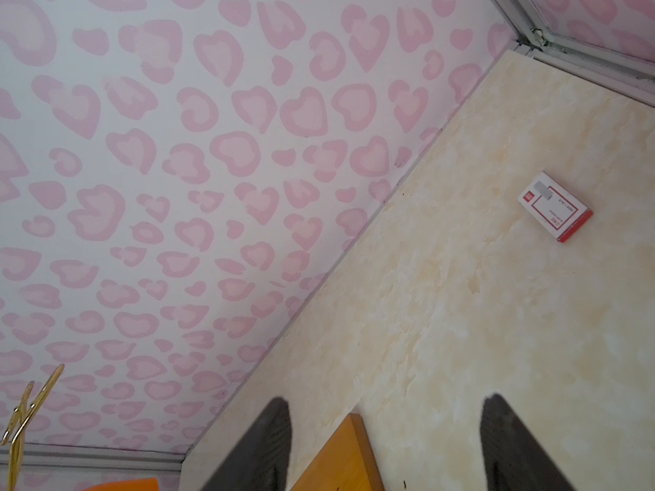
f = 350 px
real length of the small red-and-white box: 0.069 metres.
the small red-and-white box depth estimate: 0.361 metres.
